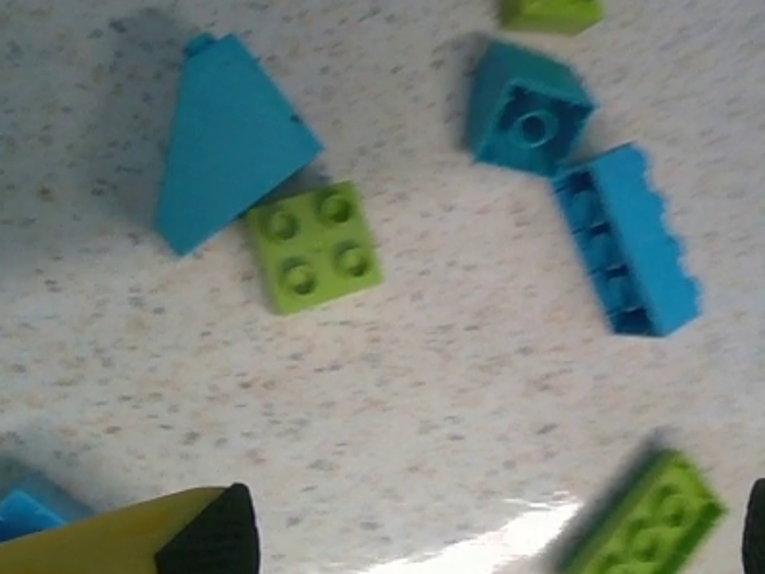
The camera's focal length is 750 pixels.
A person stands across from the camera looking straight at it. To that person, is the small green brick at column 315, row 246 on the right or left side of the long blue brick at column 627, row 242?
Right.
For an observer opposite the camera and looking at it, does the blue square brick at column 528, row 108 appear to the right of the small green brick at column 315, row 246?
No.
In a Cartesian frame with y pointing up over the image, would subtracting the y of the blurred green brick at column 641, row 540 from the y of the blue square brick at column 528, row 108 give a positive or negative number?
Positive.
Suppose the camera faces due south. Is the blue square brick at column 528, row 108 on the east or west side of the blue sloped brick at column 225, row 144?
West.
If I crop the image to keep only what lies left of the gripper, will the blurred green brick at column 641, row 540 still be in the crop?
No.
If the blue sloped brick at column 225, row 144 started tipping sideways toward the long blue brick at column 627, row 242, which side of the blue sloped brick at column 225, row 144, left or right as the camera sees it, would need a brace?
Right.
